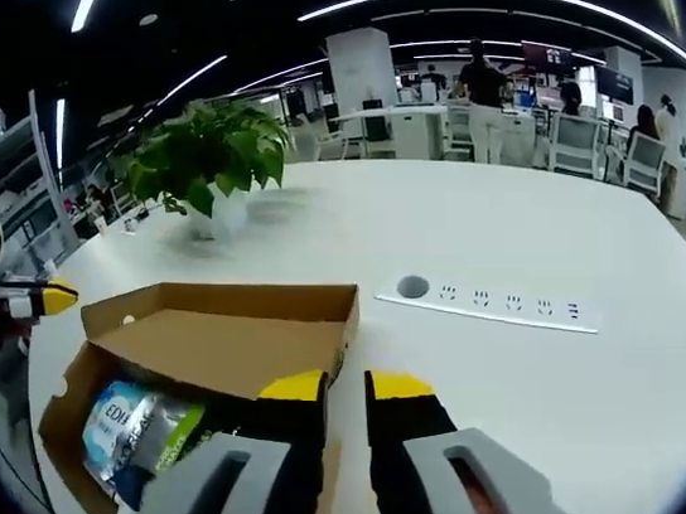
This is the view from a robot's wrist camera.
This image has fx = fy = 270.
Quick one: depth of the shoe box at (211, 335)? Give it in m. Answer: 0.241 m
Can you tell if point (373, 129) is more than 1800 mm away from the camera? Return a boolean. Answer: true
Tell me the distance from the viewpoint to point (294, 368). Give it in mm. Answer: 179 mm
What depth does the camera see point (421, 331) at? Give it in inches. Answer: 10.3 in
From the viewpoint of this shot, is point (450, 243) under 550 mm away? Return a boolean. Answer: true
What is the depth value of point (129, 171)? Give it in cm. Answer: 39.8 cm
